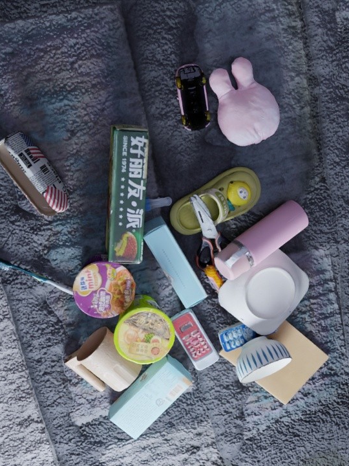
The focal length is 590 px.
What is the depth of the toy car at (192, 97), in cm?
109.8
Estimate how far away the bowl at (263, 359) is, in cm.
122.0
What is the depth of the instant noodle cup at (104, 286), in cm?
111.8
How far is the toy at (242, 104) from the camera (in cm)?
110.9
